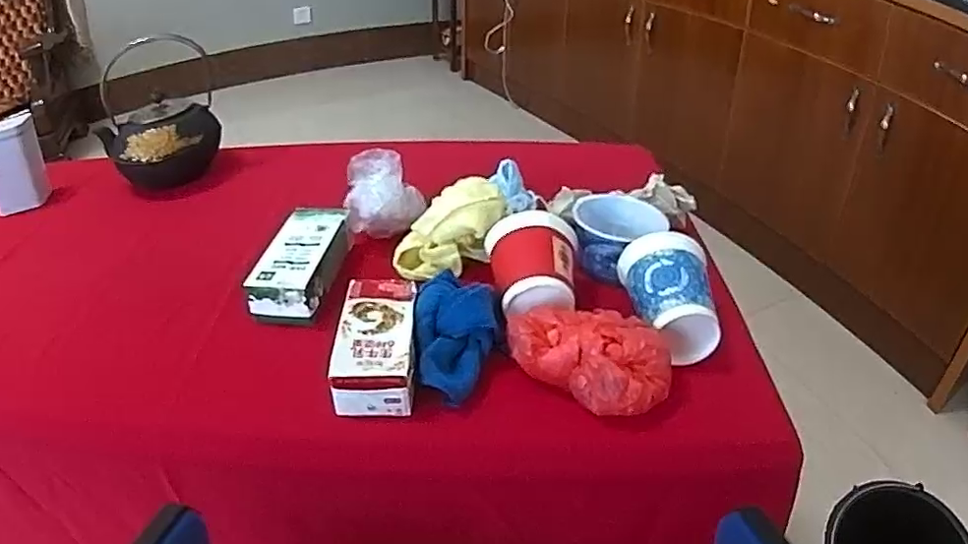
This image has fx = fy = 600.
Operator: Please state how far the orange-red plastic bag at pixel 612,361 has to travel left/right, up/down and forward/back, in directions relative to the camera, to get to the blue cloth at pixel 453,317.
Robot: 3.9 inches left; 1.1 inches up; 1.6 inches forward
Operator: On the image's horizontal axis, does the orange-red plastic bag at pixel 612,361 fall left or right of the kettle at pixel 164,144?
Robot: Right
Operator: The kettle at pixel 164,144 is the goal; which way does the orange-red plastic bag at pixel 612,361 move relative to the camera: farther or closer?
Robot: Farther
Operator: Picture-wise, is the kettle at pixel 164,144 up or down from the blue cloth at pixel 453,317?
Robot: Up
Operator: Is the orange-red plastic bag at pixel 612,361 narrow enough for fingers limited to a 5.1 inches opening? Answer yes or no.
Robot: Yes
